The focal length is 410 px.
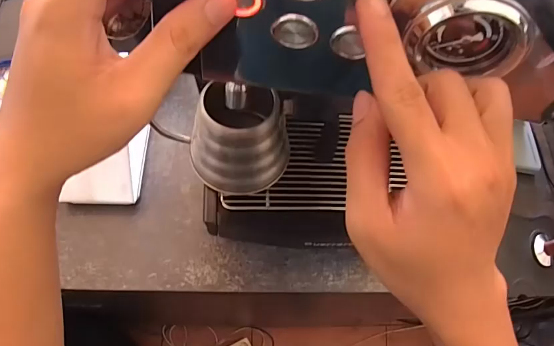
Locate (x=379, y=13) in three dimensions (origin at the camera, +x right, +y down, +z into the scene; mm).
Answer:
(43, -69, 160)

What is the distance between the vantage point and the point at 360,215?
7.48 inches

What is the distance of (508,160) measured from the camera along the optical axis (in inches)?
7.06

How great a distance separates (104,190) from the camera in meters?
0.52

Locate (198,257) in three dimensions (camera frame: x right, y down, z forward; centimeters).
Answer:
(-10.7, 11.4, 54.1)

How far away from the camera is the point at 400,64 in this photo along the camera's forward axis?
0.16 meters

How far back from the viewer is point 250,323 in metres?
1.29

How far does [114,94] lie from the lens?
15.4cm

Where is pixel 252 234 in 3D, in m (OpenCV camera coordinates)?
(-0.028, 0.070, 0.459)

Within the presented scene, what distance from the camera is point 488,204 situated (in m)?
0.17

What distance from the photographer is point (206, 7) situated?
6.56 inches

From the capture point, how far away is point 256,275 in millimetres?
538
